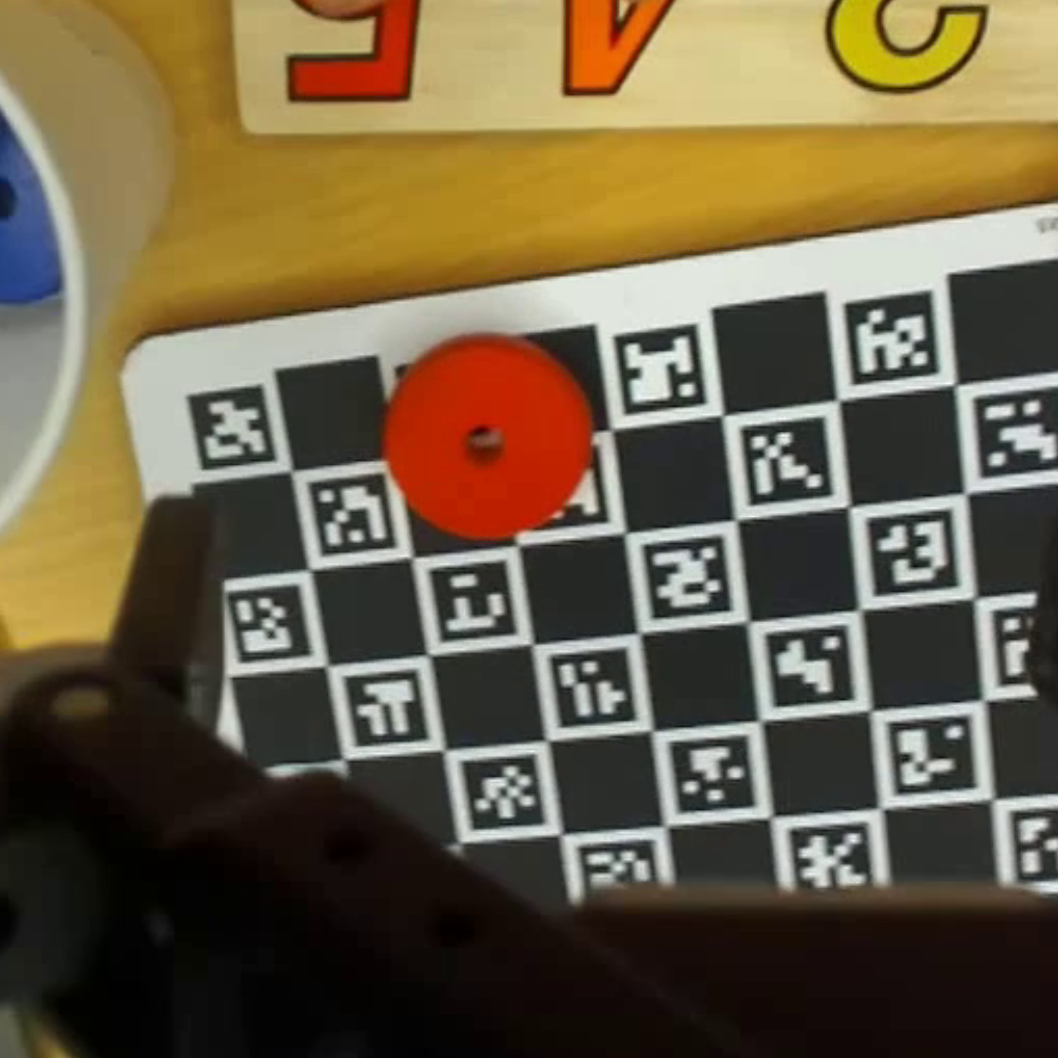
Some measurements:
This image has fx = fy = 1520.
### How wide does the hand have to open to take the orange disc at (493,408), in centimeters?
about 3.7 cm

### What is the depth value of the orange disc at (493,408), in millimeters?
about 270 mm

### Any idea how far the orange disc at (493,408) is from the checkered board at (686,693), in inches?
about 2.7 in

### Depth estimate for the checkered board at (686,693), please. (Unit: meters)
about 0.288 m

